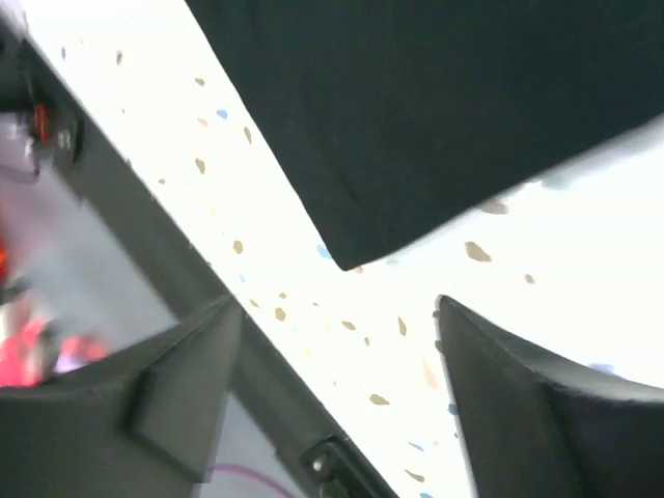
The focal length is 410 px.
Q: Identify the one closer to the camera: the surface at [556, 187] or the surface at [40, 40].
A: The surface at [556, 187].
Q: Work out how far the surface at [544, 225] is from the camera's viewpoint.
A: 214 mm.
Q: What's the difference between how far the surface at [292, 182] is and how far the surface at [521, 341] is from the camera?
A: 198 mm.
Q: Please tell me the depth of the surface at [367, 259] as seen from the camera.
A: 283 mm.
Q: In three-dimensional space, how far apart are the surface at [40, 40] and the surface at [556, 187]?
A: 529 mm.
